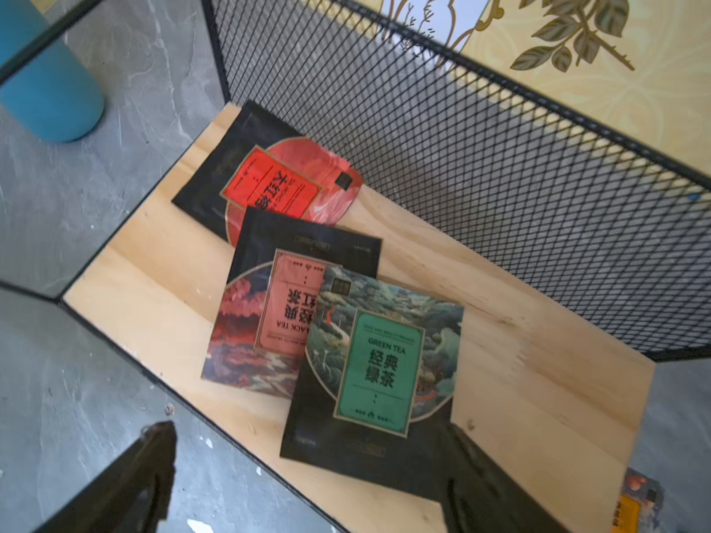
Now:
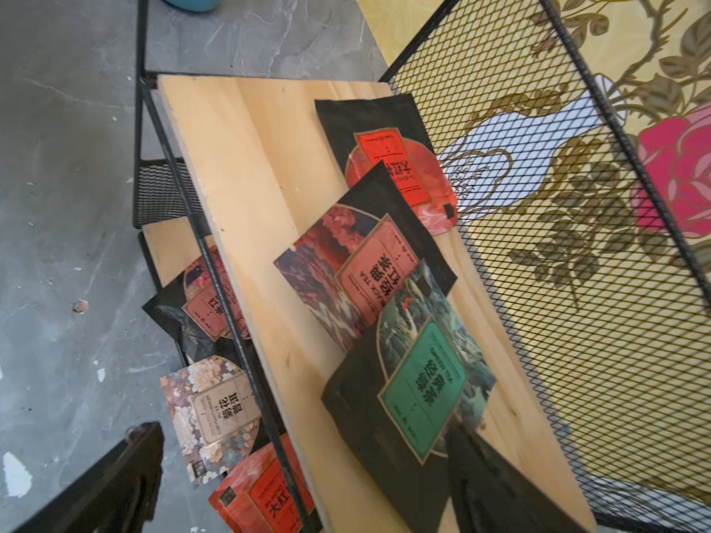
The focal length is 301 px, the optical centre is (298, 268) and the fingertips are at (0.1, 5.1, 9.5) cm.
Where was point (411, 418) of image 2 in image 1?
[377, 409]
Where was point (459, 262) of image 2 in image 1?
[380, 218]
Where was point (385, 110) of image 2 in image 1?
[234, 143]
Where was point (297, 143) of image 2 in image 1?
[179, 251]
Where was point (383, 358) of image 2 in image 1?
[325, 382]
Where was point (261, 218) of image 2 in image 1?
[182, 339]
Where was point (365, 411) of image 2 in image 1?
[329, 433]
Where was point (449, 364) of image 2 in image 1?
[395, 338]
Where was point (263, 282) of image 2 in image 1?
[206, 389]
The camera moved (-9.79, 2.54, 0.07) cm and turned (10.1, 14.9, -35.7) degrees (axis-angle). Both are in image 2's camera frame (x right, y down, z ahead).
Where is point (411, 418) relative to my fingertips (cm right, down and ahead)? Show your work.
In image 1: (377, 409)
Lens distortion: small
With the camera's turn undone = (377, 409) rotated by (-10.1, -14.9, 35.7) degrees = (181, 476)
Shift in x = 181 - 411 = -230 px
Pixels from centre = 181 - 298 = -117 px
Depth = (focal length × move right - pixels from centre × move ahead) / shift = (301 × (-9.79) - (-117) × 0.07) / (-230) = (-2946.79 - (-8.19)) / (-230) = -2938.6 / (-230) = 12.8 cm
Right of the camera ≈ 4.8 cm
Down from the camera ≈ 5.9 cm
Offset = (right, down, depth) - fingertips = (4.8, 5.9, 12.8) - (0.1, 5.1, 9.5) = (4.7, 0.8, 3.3) cm
Would closing now pinch that exact spot? no
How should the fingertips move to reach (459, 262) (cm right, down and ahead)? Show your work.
In image 1: (380, 218)
Lens distortion: small
With the camera's turn undone = (380, 218) rotated by (-10.1, -14.9, 35.7) degrees = (302, 301)
Shift in x = 302 - 459 = -157 px
Pixels from centre = 302 - 298 = 4 px
Depth = (focal length × move right - pixels from centre × move ahead) / shift = (301 × (-9.79) - 4 × 0.07) / (-157) = (-2946.79 - 0.28) / (-157) = -2947.07 / (-157) = 18.8 cm
Right of the camera = (x - centre x) × depth / focal length = (459 - 298) × 18.8 / 301 = 10.1 cm
Down from the camera = (y - centre y) × depth / focal length = (262 - 268) × 18.8 / 301 = -0.4 cm
Offset = (right, down, depth) - fingertips = (10.1, -0.4, 18.8) - (0.1, 5.1, 9.5) = (10.0, -5.5, 9.3) cm
Would closing now pinch that exact spot? no
